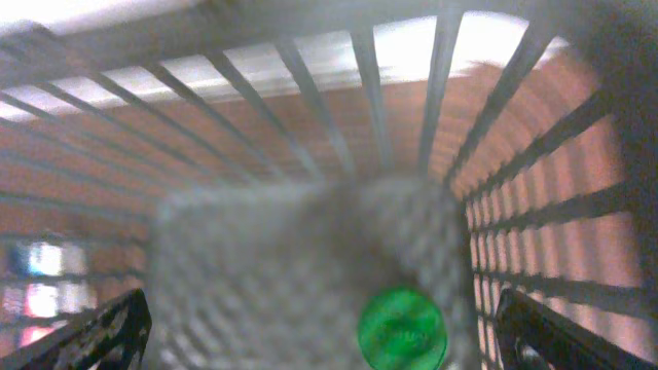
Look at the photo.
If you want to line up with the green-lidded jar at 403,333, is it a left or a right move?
Right.

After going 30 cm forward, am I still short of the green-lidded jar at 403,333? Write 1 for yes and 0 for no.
0

